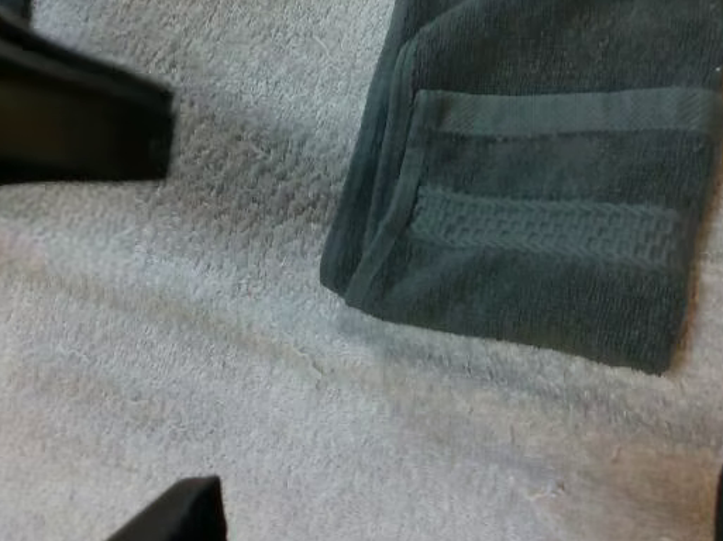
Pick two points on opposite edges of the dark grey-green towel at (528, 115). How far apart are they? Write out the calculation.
Real size ~ 12.8 cm
Edge pixels: (372, 85), (719, 152)
Size in the image = sqrt((719 - 372)**2 + (152 - 85)**2) = 353 px
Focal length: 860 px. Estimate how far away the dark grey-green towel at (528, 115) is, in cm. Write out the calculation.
Depth = focal length * real size / size in the image = 860 * 12.8 / 353 = 31.2 cm
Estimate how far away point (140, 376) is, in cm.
36.1
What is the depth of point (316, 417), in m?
0.334
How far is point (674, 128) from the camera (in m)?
0.287
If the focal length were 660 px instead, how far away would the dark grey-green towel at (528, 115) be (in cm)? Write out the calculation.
Depth = focal length * real size / size in the image = 660 * 12.8 / 353 = 23.9 cm
